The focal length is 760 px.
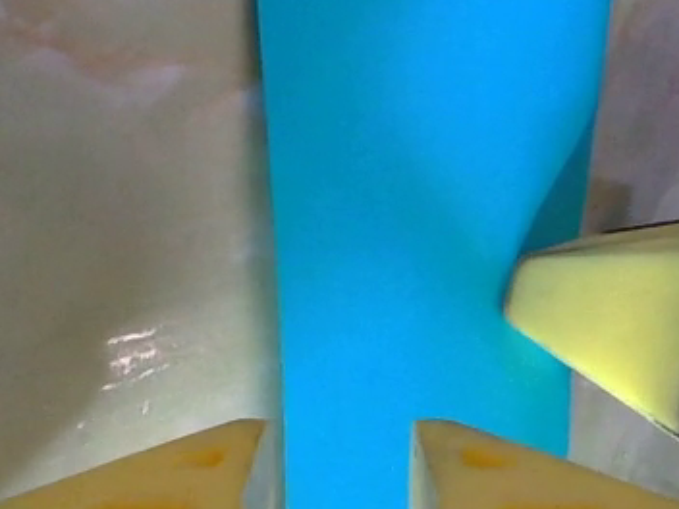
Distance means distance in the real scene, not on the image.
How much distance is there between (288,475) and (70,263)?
0.058m

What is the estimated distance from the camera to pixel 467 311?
0.523 feet

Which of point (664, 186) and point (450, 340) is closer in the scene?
point (450, 340)

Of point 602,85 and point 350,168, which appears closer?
point 350,168

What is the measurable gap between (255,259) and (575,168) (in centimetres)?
9.3

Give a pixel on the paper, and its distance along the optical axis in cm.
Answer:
(438, 95), 13.4 cm

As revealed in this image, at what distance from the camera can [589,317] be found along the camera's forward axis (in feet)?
0.510

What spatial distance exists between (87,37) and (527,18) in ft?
0.306

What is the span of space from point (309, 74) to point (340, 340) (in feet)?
0.154

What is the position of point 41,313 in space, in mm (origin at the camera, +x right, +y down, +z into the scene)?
(-37, 7, 94)

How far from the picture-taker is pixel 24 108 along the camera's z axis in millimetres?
85

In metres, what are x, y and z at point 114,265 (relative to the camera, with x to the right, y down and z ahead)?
(-0.029, 0.001, 0.099)

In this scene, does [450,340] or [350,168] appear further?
[450,340]

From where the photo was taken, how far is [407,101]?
130 millimetres

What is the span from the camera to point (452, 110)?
0.139 metres

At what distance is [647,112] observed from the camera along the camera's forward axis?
19.9 cm

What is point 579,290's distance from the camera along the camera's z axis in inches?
6.17

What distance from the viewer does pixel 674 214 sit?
8.92 inches
